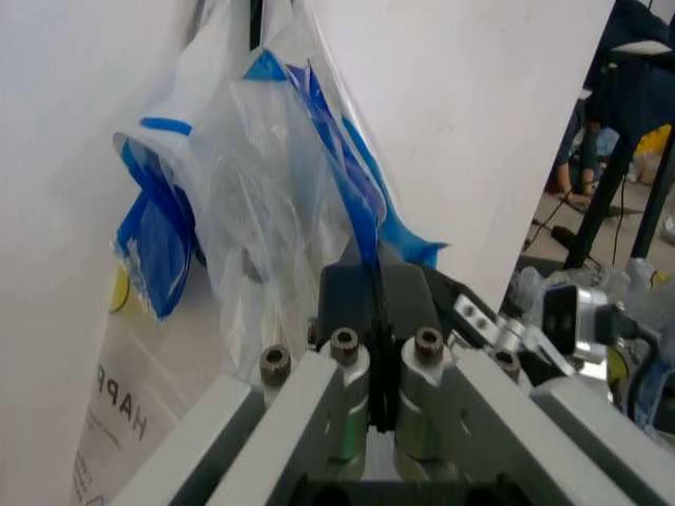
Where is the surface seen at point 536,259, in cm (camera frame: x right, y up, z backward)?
(76.6, -1.2, -129.8)

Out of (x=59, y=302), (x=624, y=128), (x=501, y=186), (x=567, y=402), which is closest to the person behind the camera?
(x=567, y=402)

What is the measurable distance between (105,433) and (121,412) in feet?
0.070

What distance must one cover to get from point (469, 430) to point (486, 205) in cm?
47.3

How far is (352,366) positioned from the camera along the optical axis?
0.284 ft

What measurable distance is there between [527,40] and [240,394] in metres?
0.477

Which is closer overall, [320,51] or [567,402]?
[567,402]

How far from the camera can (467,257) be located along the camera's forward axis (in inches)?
20.50

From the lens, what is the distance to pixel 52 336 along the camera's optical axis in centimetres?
25.5

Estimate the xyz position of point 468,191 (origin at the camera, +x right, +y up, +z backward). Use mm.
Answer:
(180, 65, -461)

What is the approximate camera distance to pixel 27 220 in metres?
0.222

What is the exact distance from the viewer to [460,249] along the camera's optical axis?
19.78 inches

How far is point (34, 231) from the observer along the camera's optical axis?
226 millimetres

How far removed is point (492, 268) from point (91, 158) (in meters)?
0.551

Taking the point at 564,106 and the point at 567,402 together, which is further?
the point at 564,106

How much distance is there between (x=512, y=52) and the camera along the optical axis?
406mm

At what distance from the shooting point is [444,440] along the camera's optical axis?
83 mm
